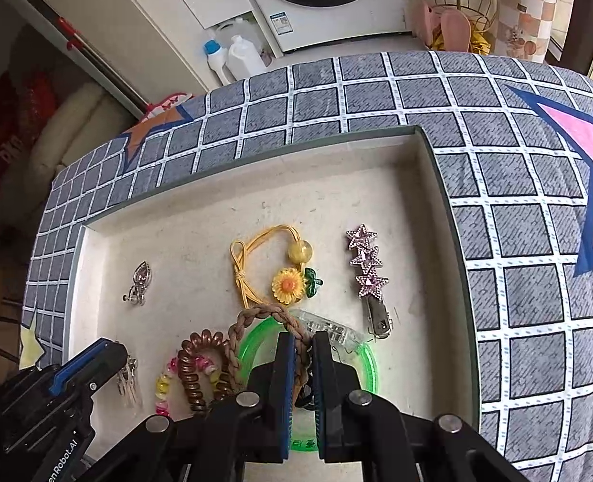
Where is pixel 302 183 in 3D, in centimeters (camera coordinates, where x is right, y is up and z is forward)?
(0.4, 3.8, 19.2)

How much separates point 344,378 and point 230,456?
0.048 m

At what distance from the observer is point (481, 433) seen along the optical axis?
4.15 inches

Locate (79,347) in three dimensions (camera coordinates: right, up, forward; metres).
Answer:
(-0.193, -0.089, 0.196)

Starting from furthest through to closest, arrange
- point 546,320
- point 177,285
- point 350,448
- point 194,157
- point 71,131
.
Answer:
point 71,131 → point 194,157 → point 177,285 → point 546,320 → point 350,448

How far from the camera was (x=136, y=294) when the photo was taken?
0.200 metres

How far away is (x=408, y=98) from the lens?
19.3 cm

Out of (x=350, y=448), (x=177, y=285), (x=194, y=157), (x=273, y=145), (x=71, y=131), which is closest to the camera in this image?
(x=350, y=448)

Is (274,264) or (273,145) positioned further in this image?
(273,145)

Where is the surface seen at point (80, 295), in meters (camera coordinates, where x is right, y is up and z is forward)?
(-0.197, -0.044, 0.211)

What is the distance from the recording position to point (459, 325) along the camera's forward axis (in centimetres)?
11.6

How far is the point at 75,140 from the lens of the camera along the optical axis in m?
0.830

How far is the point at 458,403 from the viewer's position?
10.8 cm

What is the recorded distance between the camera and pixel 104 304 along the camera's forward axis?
0.222m

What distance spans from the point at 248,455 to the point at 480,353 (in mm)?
126

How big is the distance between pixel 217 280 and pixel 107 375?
0.098 meters

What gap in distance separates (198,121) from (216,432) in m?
0.269

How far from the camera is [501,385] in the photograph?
0.112 metres

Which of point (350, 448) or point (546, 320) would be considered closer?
point (350, 448)

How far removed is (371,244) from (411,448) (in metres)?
0.119

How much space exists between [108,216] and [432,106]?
0.275 metres

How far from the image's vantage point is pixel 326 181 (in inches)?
7.36

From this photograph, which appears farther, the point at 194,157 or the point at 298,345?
the point at 194,157
